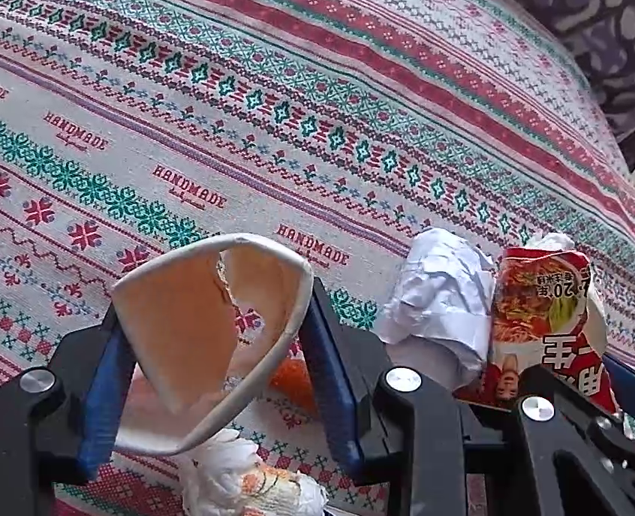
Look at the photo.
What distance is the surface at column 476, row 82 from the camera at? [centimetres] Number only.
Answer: 31.1
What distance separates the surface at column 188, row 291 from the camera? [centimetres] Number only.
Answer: 10.0
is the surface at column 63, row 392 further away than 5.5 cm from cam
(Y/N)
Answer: Y
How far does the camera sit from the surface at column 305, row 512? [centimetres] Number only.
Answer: 16.7
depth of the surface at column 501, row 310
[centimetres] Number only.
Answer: 20.4
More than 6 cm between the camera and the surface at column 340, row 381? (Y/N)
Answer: Y
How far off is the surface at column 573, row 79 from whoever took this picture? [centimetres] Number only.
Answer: 38.6
